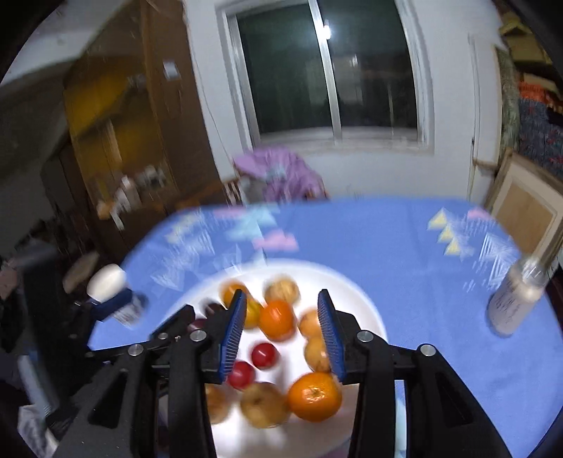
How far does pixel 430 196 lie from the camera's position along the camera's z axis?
1.101 m

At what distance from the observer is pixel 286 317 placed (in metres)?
0.213

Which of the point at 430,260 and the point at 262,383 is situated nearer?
the point at 262,383

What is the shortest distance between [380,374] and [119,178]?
205.5 centimetres

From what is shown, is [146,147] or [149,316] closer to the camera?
[149,316]

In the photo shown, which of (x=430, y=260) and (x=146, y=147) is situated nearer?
(x=430, y=260)

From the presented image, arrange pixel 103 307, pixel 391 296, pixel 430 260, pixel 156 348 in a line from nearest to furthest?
pixel 156 348, pixel 103 307, pixel 391 296, pixel 430 260

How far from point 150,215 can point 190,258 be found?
2.593 ft

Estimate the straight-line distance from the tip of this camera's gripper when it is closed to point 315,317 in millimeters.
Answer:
102

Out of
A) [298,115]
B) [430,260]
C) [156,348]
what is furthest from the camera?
[298,115]

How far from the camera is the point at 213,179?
1.352 m

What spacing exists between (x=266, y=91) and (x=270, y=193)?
0.735 m

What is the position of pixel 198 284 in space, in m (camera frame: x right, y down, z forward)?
(-0.141, 0.075, 0.341)

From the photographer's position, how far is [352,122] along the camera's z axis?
1127 millimetres

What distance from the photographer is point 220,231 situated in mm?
474

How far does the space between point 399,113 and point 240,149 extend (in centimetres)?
102.8

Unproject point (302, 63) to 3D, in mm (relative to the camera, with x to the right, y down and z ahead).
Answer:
(118, -1071, 986)

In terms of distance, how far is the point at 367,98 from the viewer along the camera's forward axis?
40.02 inches

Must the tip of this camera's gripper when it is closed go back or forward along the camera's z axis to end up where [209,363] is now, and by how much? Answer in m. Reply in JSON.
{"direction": "back", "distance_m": 0.063}

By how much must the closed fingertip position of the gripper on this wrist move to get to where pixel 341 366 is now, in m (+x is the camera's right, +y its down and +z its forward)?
(0.019, 0.006, -0.067)

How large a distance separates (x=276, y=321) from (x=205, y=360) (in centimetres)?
15.0

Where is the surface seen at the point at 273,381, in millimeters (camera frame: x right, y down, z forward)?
(-10, 144, 189)

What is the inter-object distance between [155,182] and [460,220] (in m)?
1.701

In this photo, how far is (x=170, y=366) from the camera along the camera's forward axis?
0.059m

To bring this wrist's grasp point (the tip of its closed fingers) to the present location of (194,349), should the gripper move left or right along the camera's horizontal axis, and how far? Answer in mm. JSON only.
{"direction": "left", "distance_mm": 34}

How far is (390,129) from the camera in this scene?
108.3 centimetres

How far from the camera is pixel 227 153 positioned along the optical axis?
1313mm
